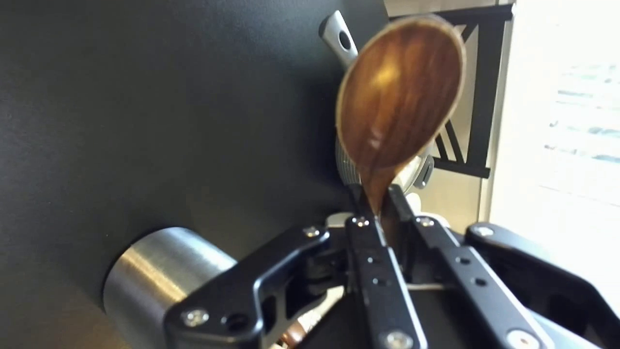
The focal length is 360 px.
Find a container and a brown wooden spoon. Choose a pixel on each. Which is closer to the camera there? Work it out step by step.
Container: pixel (159, 276), depth ≈ 34.8 cm
Brown wooden spoon: pixel (402, 92), depth ≈ 14.8 cm
Depths: 14.8 < 34.8
Closer: brown wooden spoon
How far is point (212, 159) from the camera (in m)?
0.441
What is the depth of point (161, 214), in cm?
40.9
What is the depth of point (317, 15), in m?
0.510
